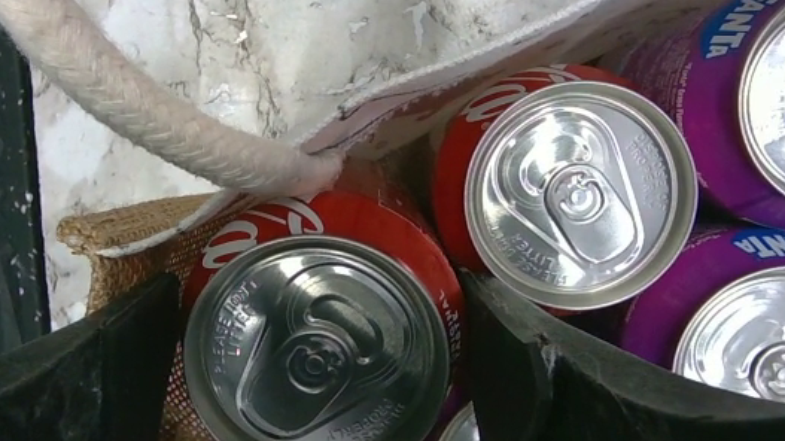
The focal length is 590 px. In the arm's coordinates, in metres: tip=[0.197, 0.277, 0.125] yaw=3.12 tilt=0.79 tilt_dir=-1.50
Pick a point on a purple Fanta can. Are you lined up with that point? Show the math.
Purple Fanta can: at (735, 78)
Spot straight below the gripper: (318, 283)
Offset right in the image ≈ 0.097 m
Offset up in the image ≈ 0.049 m
Image right, in the arm's axes = (cos(yaw), sin(yaw)) = (cos(3.12), sin(3.12)) = (-1.000, 0.022)
Image up, in the arm's axes = (-sin(yaw), cos(yaw)) = (-0.022, -1.000)
Move = offset right · image right + offset up · image up = 0.097 · (-1.000, 0.022) + 0.049 · (-0.022, -1.000) = (-0.098, -0.047) m
New position = tip + move = (0.197, 0.277) + (-0.098, -0.047) = (0.099, 0.230) m
Length of the move = √((-0.098)² + (-0.047)²) = 0.109 m
Lined up (within 0.02 m)? 0.109 ≥ 0.02, so no
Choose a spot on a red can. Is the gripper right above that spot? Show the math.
Red can: at (367, 209)
Spot straight below the gripper: (318, 283)
Offset right in the image ≈ 0.014 m
Offset up in the image ≈ 0.021 m
Image right, in the arm's axes = (cos(yaw), sin(yaw)) = (cos(3.12), sin(3.12)) = (-1.000, 0.022)
Image up, in the arm's axes = (-sin(yaw), cos(yaw)) = (-0.022, -1.000)
Move = offset right · image right + offset up · image up = 0.014 · (-1.000, 0.022) + 0.021 · (-0.022, -1.000) = (-0.014, -0.021) m
New position = tip + move = (0.197, 0.277) + (-0.014, -0.021) = (0.183, 0.256) m
Length of the move = √((-0.014)² + (-0.021)²) = 0.025 m
Lined up (within 0.02 m)? 0.025 ≥ 0.02, so no
